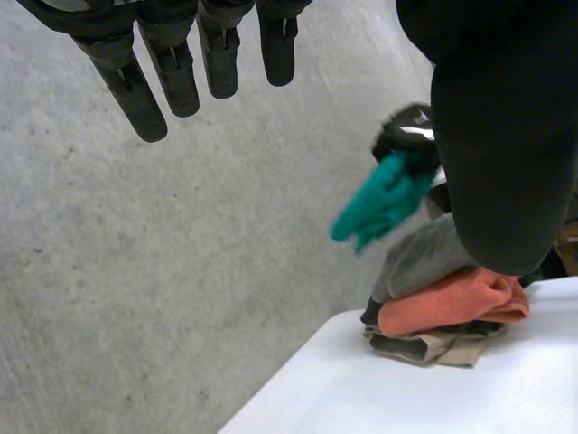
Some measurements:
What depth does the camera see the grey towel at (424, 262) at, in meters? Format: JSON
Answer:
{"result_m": 0.58}
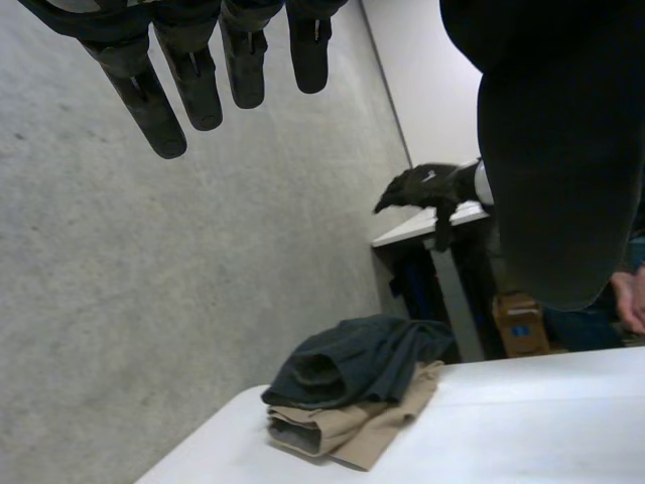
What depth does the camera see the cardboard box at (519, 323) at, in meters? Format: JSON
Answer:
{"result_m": 1.66}
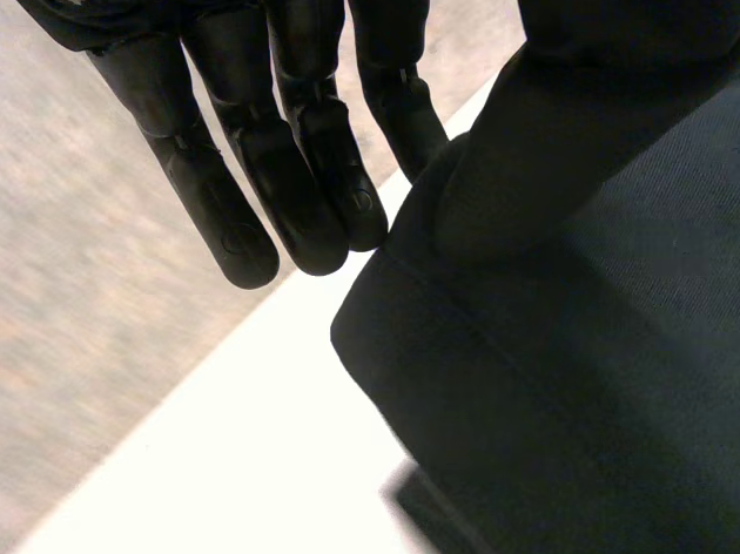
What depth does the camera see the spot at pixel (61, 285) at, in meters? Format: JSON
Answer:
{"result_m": 0.52}
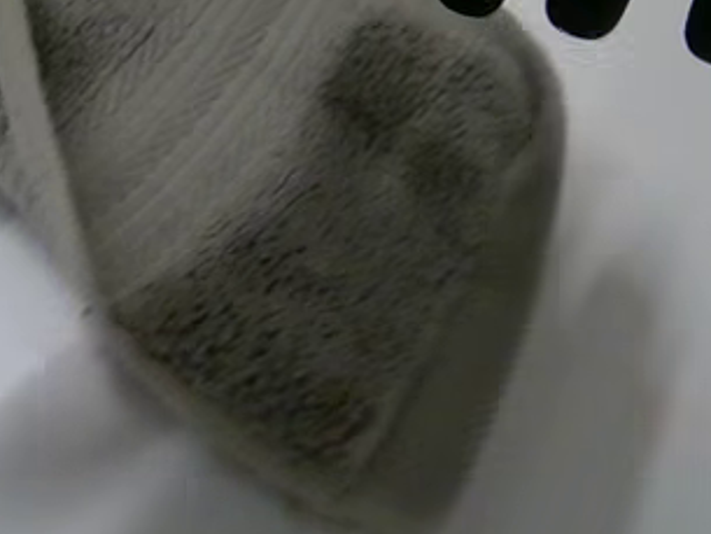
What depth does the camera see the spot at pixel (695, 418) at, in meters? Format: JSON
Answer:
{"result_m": 0.19}
